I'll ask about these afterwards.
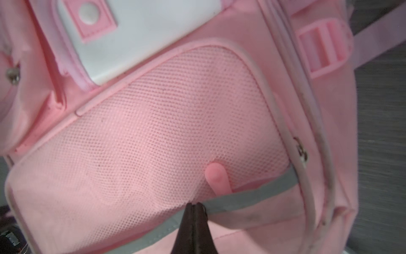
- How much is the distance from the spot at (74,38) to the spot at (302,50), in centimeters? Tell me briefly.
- About 13.9 centimetres apart.
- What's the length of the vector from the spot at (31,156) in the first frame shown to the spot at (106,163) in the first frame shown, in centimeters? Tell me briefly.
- Just about 5.4 centimetres.
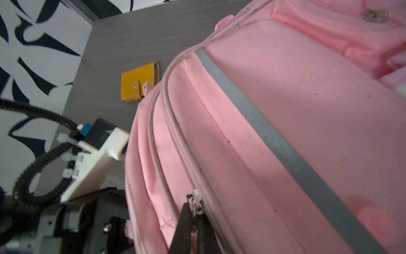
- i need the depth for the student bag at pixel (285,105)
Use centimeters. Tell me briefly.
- Close to 10.4 centimetres.
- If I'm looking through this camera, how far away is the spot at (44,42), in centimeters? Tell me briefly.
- Somewhere near 49.1 centimetres.
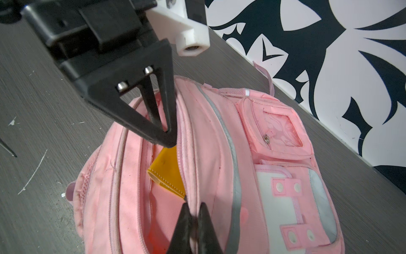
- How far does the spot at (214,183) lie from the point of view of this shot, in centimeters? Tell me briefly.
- The depth is 10.8 centimetres.
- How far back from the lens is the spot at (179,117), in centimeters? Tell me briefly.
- I'd say 11.7 centimetres.
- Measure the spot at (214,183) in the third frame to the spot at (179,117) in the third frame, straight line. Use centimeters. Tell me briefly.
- The distance is about 5.6 centimetres.
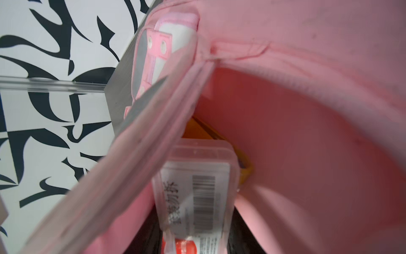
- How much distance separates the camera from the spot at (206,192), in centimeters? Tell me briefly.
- I'd say 6.7 centimetres.
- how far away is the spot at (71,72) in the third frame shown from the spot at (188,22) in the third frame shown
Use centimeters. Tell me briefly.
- It comes to 9.9 centimetres.
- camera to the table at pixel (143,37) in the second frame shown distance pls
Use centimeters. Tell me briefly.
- It's about 41.0 centimetres away.
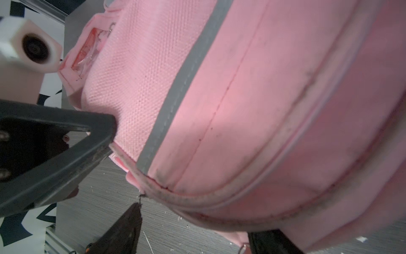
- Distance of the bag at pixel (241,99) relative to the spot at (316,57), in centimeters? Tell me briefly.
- 2.9 centimetres or so.
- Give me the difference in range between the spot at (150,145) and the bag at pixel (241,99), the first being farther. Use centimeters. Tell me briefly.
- I'd say 2.0 centimetres.
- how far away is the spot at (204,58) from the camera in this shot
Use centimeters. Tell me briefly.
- About 7.2 centimetres.
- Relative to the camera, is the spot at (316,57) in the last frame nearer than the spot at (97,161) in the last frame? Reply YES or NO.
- YES.
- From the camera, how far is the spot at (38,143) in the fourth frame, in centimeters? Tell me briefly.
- Looks like 51.7 centimetres.
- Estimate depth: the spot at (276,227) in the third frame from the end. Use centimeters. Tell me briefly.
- About 19.2 centimetres.
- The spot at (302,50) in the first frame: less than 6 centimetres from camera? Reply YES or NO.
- NO.
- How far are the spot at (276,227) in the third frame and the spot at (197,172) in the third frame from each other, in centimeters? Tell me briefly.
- Just about 17.4 centimetres.
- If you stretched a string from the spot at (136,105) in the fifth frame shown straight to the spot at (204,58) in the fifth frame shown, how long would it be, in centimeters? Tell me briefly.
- That's roughly 5.0 centimetres.
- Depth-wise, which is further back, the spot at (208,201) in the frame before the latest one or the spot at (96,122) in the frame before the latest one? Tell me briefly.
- Looks like the spot at (96,122) in the frame before the latest one.
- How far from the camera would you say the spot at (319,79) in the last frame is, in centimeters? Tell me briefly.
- Depth: 4.8 centimetres.
